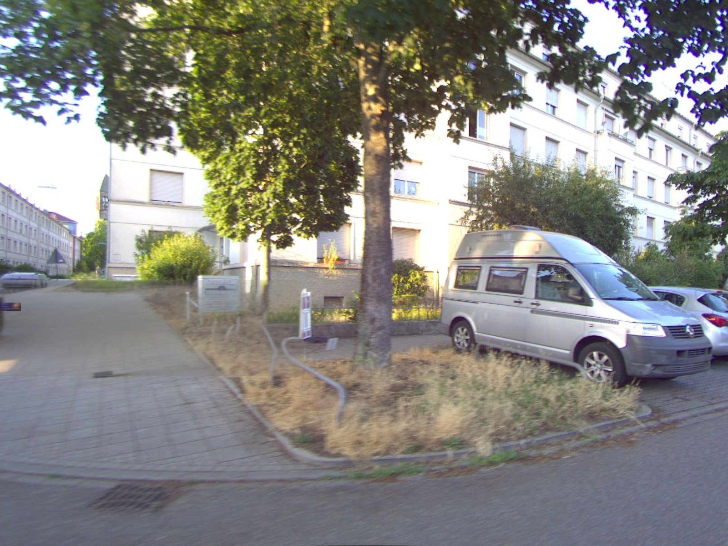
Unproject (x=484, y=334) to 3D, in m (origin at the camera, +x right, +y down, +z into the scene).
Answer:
(2.31, 1.13, 8.56)

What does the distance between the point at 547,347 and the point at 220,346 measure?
5.44m

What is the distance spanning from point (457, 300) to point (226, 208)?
652 centimetres

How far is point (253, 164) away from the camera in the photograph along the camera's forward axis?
36.1ft

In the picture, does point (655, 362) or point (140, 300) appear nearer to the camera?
point (655, 362)

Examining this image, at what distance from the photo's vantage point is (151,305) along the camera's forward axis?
23.7 feet

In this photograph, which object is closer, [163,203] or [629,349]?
[629,349]

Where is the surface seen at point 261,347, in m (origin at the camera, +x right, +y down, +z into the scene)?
(-1.84, 1.28, 8.06)

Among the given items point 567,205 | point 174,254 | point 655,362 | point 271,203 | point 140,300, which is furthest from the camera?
point 567,205

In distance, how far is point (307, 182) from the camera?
12377 mm

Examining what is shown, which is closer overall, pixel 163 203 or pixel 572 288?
pixel 572 288

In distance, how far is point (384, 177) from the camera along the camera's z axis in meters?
6.67

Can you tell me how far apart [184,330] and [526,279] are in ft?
22.1

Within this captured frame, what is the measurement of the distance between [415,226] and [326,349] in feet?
43.5

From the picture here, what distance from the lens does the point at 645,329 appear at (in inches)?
247

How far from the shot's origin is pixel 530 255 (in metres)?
7.86

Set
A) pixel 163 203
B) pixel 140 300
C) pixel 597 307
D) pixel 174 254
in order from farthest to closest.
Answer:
pixel 163 203
pixel 174 254
pixel 140 300
pixel 597 307

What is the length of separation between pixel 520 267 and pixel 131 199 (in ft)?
66.5

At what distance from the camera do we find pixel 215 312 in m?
7.70

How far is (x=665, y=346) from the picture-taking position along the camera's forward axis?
237 inches

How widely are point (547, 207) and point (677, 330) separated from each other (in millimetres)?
10115

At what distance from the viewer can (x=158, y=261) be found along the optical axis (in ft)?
46.5

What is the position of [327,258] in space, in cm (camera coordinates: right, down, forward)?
(-149, -56, 1831)
